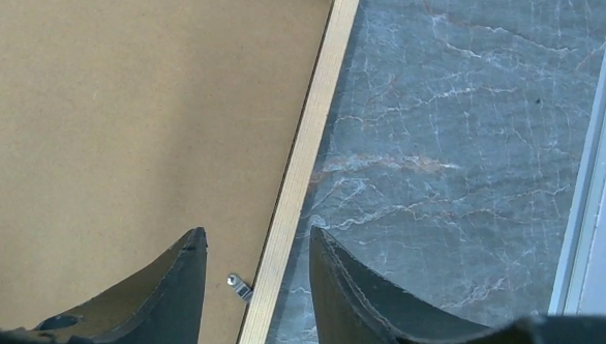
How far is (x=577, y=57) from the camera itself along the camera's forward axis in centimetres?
33.4

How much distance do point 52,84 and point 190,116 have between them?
88 millimetres

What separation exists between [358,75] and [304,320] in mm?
166

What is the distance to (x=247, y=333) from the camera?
0.271 m

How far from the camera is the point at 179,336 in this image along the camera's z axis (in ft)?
0.308

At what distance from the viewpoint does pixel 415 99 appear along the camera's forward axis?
312 mm

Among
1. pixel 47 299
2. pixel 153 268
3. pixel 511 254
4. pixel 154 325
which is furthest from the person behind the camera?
pixel 511 254

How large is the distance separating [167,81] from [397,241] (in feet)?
0.598

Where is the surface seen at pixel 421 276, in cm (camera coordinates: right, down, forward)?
(7.7, 6.9, 30.2)

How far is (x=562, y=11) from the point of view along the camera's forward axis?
0.335 m

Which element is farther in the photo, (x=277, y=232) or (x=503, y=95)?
(x=503, y=95)

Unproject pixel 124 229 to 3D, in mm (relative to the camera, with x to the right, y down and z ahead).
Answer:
(-111, 36, 267)

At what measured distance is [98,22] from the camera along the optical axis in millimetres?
274

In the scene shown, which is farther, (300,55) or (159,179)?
(300,55)

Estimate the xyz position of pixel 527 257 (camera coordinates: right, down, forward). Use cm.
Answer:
(15.1, 5.8, 31.5)

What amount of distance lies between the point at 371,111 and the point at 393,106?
0.015 meters

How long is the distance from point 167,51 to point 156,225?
0.110m

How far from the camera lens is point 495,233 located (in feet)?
1.026

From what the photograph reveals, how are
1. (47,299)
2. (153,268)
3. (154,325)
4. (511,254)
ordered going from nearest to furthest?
1. (154,325)
2. (153,268)
3. (47,299)
4. (511,254)

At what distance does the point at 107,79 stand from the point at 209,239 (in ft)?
0.392

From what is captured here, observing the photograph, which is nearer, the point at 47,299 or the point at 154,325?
the point at 154,325

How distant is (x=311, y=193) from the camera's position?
295 millimetres

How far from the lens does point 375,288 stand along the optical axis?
0.304 ft
